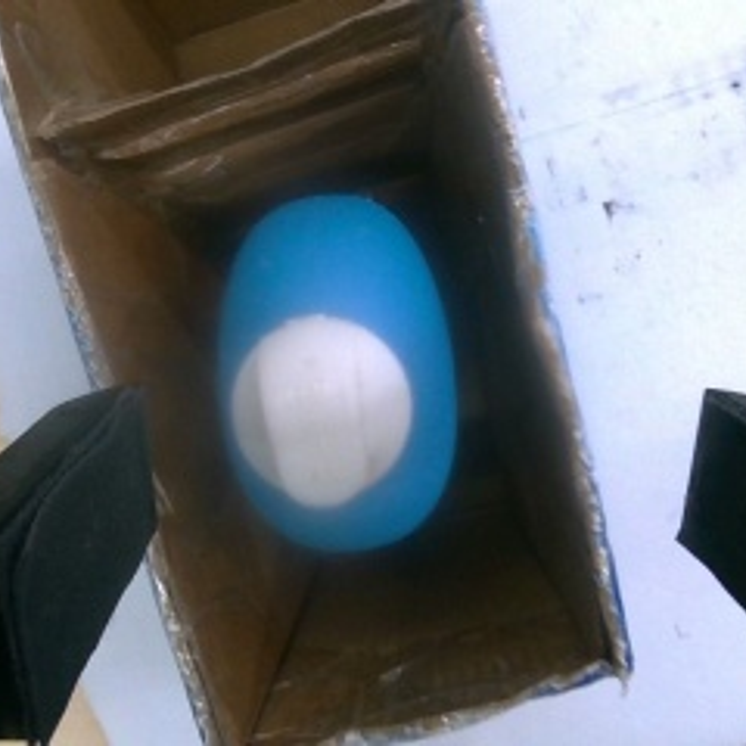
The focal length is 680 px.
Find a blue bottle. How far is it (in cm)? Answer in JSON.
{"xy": [340, 386], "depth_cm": 11.4}
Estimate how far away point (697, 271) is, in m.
0.301
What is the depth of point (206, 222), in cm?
25.1
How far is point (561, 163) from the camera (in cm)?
30.2
